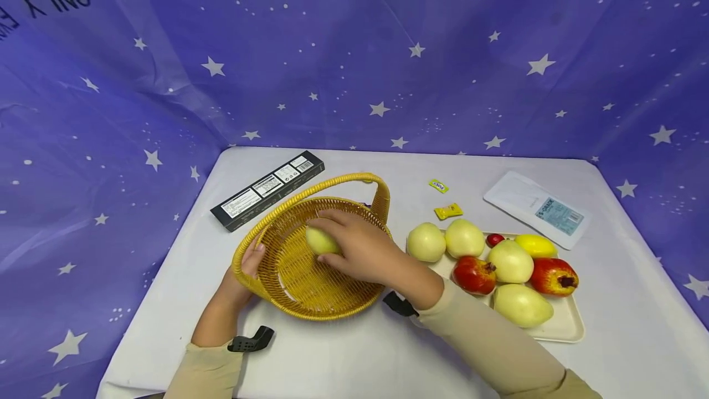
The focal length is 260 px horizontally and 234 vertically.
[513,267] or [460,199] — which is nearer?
[513,267]

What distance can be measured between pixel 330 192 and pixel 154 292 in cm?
45.8

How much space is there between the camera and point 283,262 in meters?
0.529

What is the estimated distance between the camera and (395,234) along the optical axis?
57.4cm

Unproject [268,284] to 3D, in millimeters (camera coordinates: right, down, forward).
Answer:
(-153, 163, 453)

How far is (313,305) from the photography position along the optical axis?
1.574 feet

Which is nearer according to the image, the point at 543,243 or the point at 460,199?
the point at 543,243

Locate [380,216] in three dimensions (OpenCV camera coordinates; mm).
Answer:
(45, 35, 477)

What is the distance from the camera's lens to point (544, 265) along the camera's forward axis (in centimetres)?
47.0

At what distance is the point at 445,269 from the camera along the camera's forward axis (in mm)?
514

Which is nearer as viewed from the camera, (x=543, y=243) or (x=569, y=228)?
(x=543, y=243)

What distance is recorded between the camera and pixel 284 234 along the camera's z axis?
0.550 meters

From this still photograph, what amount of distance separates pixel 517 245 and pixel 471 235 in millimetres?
84

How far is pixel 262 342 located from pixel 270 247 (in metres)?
0.176

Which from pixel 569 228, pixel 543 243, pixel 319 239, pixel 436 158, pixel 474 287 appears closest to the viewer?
pixel 319 239

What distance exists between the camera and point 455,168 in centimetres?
67.6

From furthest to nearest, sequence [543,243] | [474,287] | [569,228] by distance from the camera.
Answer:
1. [569,228]
2. [543,243]
3. [474,287]

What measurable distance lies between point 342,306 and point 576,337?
1.332ft

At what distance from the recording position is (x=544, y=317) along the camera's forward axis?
0.419 metres

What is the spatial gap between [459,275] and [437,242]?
0.240 feet

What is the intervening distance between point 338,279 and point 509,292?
300 millimetres

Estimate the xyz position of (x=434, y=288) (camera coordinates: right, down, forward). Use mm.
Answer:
(99, 124, 327)

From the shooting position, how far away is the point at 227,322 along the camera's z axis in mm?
409
